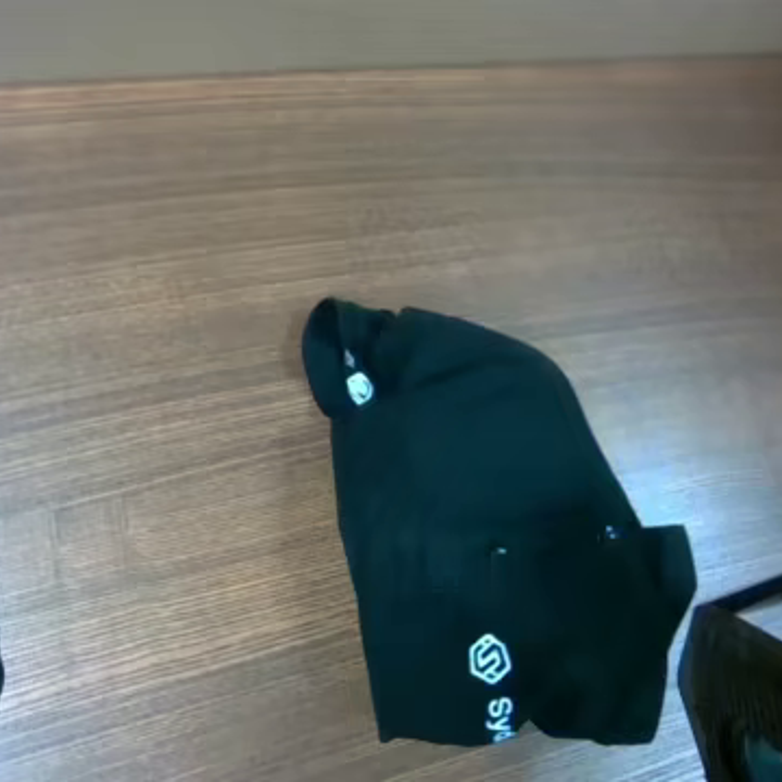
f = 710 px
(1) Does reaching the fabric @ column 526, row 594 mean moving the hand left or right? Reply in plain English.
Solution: I'm going with right.
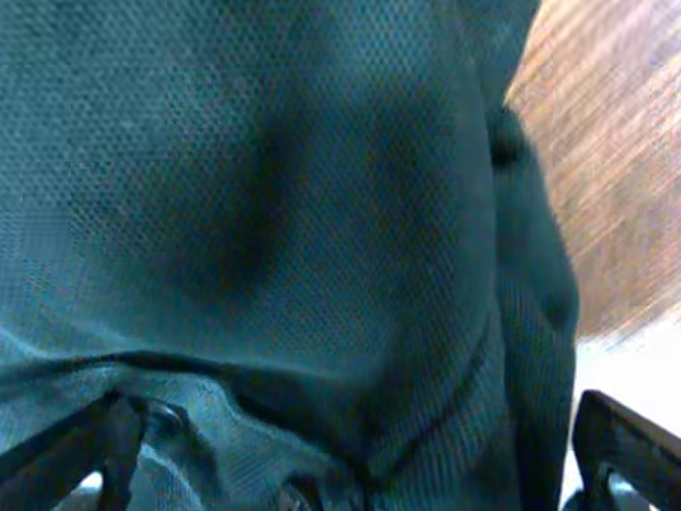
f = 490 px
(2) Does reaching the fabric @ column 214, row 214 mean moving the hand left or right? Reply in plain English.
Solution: I'm going with left.
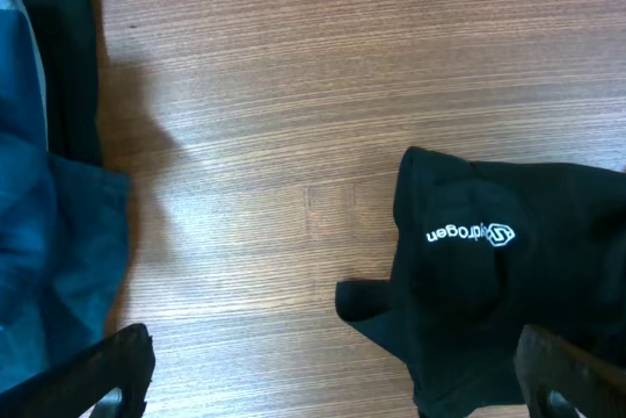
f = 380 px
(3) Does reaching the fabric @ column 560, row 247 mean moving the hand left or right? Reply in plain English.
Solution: I'm going with right.
